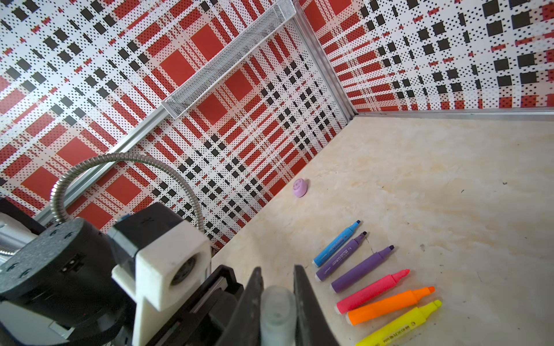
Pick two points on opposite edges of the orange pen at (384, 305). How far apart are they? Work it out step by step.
Physical size ≈ 12.3 cm
Edge pixels: (346, 319), (435, 289)
Size in the image = sqrt((435 - 346)^2 + (319 - 289)^2) = 94 px
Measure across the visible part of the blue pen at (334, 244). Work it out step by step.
Physical size ≈ 12.2 cm
Edge pixels: (314, 265), (359, 220)
Size in the image = sqrt((359 - 314)^2 + (265 - 220)^2) = 64 px
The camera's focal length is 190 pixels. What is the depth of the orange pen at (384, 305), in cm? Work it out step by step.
Depth = focal length * physical size / size in the image = 190 * 12.3 / 94 = 24.9 cm
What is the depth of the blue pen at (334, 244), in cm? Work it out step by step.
Depth = focal length * physical size / size in the image = 190 * 12.2 / 64 = 36.2 cm
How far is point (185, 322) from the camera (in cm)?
13.8
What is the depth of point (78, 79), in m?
0.503
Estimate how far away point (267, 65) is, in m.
0.651
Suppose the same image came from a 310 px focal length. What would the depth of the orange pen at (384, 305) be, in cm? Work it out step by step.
Depth = focal length * physical size / size in the image = 310 * 12.3 / 94 = 40.6 cm
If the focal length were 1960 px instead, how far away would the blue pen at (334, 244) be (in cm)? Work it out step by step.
Depth = focal length * physical size / size in the image = 1960 * 12.2 / 64 = 373.6 cm
